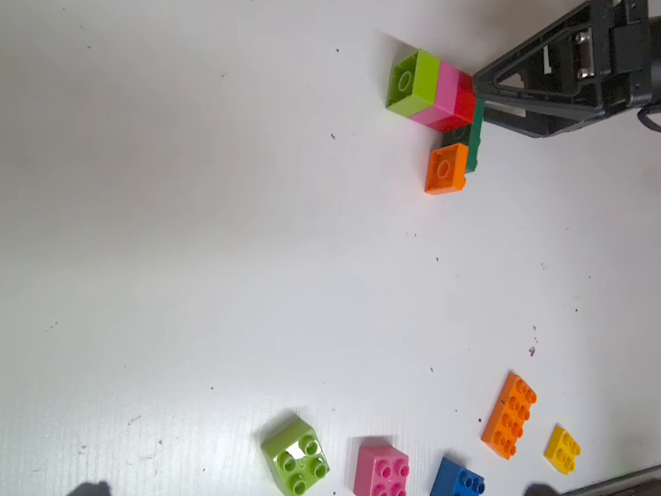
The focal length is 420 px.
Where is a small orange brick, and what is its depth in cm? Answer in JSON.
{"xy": [448, 159], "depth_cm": 31.6}
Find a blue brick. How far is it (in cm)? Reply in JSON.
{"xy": [456, 492], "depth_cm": 32.2}
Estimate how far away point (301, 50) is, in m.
0.277
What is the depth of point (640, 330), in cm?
48.4
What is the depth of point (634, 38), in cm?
27.4
